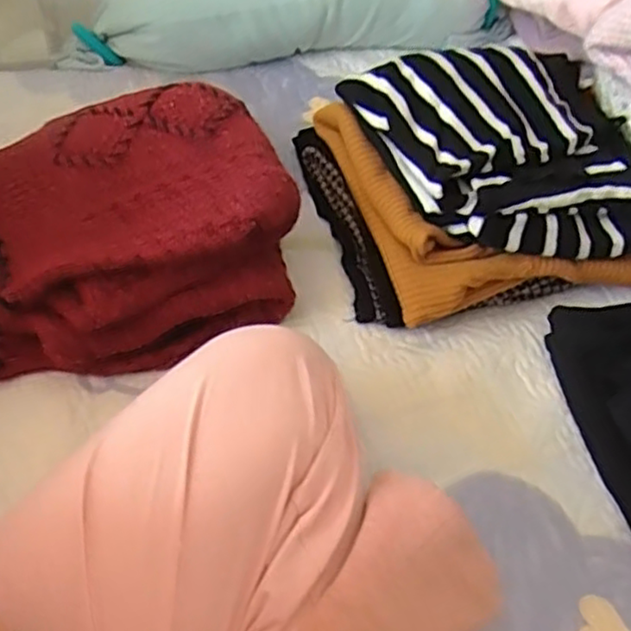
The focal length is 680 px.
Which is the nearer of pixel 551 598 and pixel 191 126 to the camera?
pixel 551 598

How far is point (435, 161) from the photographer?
1.996 ft

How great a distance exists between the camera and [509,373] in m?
0.62

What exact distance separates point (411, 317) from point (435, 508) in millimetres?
227

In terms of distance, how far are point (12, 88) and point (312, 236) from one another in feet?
1.30

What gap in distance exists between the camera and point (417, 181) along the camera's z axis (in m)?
0.59

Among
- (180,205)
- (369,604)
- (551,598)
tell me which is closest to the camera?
(369,604)

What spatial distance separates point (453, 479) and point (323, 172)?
0.33 meters

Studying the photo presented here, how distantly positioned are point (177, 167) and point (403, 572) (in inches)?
14.92

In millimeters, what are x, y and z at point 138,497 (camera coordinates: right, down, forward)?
(-101, 104, 382)

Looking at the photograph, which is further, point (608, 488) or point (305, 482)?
point (608, 488)

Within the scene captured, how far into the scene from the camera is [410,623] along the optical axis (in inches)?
14.88

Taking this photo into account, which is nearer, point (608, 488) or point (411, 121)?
point (608, 488)

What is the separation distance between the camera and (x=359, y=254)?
65.9cm

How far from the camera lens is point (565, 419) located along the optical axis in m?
0.60

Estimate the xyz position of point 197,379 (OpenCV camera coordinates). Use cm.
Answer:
(-7.6, 4.1, 43.3)

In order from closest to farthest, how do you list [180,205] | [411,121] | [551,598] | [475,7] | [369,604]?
[369,604] < [551,598] < [180,205] < [411,121] < [475,7]

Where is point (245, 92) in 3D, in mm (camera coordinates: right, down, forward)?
(-83, -263, 806)

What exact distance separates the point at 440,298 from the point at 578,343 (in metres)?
0.13

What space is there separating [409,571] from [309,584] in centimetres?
5.7

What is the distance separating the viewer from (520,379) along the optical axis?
0.62m

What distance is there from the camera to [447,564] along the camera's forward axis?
0.40 metres

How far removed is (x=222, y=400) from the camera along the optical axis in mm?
415
